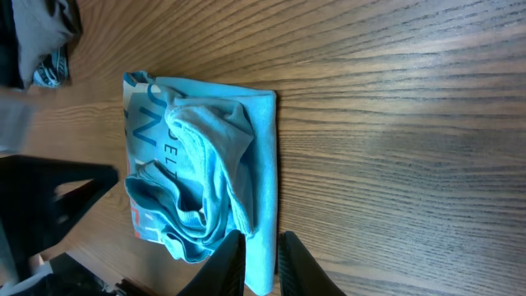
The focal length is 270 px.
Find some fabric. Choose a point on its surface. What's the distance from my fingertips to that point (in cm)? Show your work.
Where the fingertips would meet: at (260, 244), depth ≈ 9.5 cm
Fabric: at (182, 194), depth ≈ 27.5 cm
Ahead = object depth − fingertip depth = 27.5 − 9.5 = 18.0 cm
Right of the fingertips ≈ -8.1 cm
Down from the fingertips ≈ 1.4 cm
Distance = √(ahead² + right² + down²) = √(18.0² + (-8.1)² + 1.4²) = 19.8 cm
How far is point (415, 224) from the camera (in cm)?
18.2
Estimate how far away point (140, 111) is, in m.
0.276
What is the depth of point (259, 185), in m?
0.236
